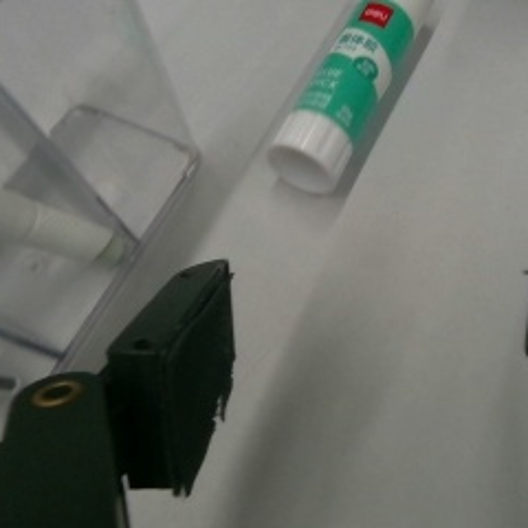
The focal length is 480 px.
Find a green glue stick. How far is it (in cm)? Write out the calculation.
Position in the image: (326, 119)
Endpoints: (316, 69), (377, 101)
Size in the image = √((377 - 316)² + (101 - 69)²) = 69 px
Real size ≈ 2.3 cm
Depth = focal length × real size / size in the image = 480 × 2.3 / 69 = 16.0 cm
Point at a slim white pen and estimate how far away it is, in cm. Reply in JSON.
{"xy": [1, 212], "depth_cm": 10.1}
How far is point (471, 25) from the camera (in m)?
0.199
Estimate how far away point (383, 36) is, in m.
0.164
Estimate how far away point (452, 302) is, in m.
0.151
